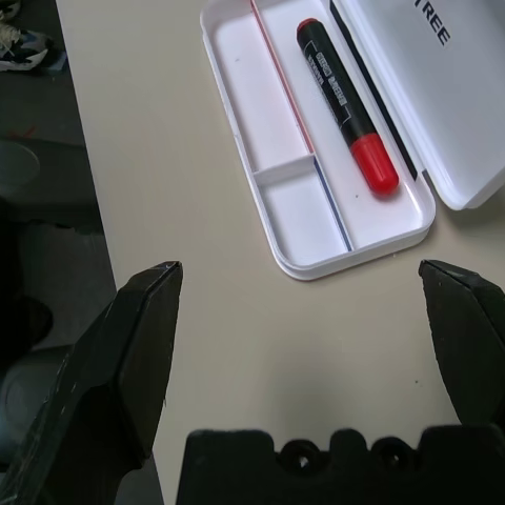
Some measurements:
Would lifting the marker at (346,107) straight up in the picture leave it on the left side of the image?
A: no
B: yes
Answer: A
If the camera pans right, will the case at (466,83) drift toward the middle of the frame?
A: yes
B: no
Answer: A
